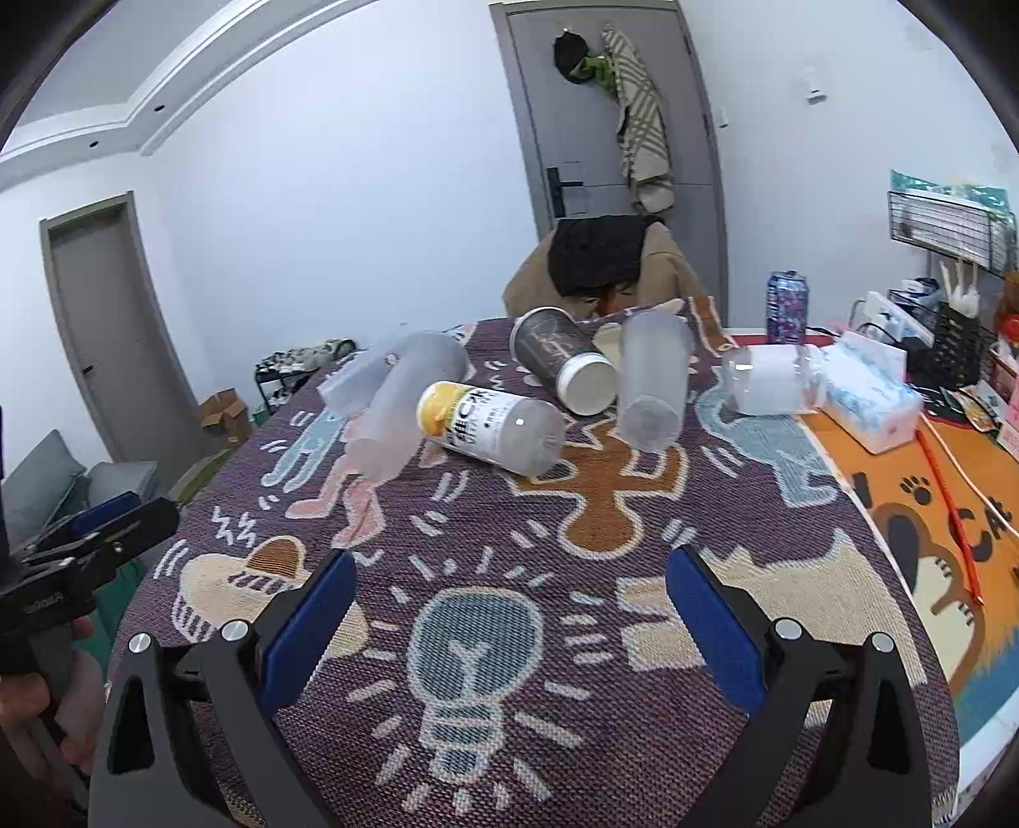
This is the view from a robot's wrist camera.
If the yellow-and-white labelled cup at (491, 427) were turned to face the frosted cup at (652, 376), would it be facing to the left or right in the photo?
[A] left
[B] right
B
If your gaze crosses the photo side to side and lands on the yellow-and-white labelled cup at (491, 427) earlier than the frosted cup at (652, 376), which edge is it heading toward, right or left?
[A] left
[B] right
B
